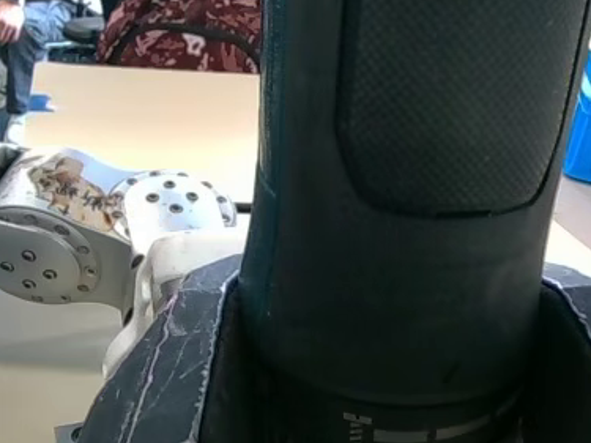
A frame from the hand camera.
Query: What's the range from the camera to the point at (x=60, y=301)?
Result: I'd say 26.6 centimetres.
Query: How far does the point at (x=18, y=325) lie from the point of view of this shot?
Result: Somewhere near 32.4 centimetres.
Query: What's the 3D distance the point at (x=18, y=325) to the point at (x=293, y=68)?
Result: It's about 30.5 centimetres.
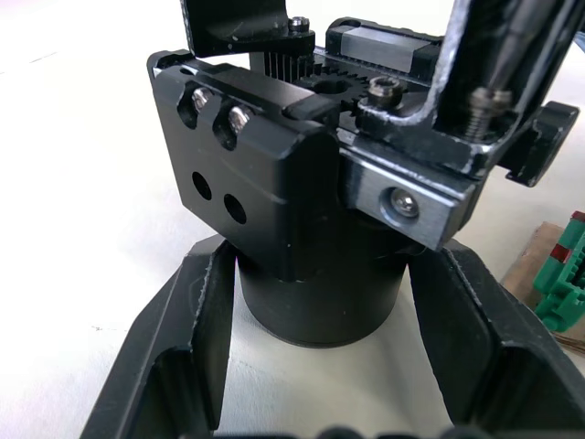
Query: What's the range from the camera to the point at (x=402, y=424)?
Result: I'd say 8.3 centimetres.
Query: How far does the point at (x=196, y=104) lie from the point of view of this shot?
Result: Somewhere near 6.4 centimetres.
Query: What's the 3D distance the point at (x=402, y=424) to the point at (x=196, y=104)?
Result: It's about 8.3 centimetres.
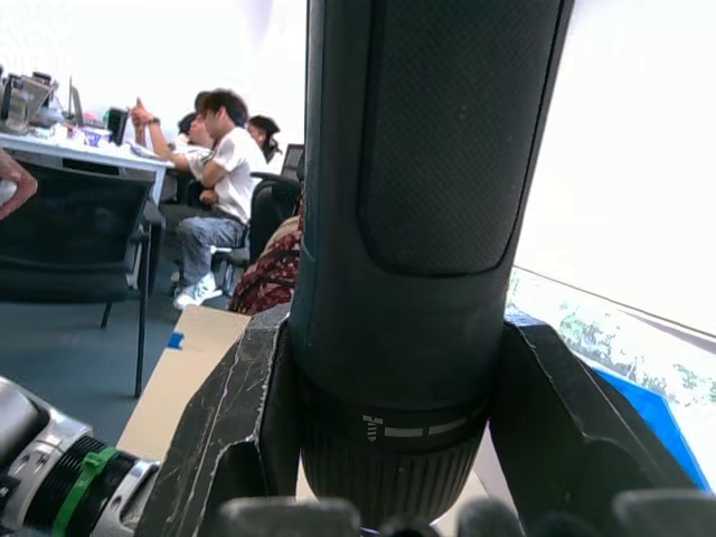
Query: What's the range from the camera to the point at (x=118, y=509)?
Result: I'd say 28.9 centimetres.
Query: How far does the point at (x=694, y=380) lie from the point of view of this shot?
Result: Somewhere near 77.9 centimetres.
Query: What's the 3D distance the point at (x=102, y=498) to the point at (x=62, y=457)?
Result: It's about 4.1 centimetres.
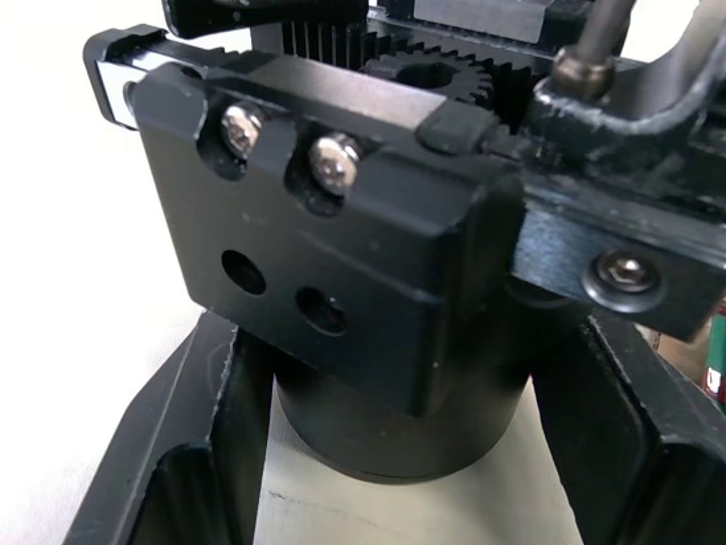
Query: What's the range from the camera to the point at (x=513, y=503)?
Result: I'd say 9.2 centimetres.
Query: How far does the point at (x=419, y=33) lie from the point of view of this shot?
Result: Somewhere near 6.9 centimetres.
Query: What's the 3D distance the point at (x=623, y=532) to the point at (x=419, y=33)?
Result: It's about 6.8 centimetres.
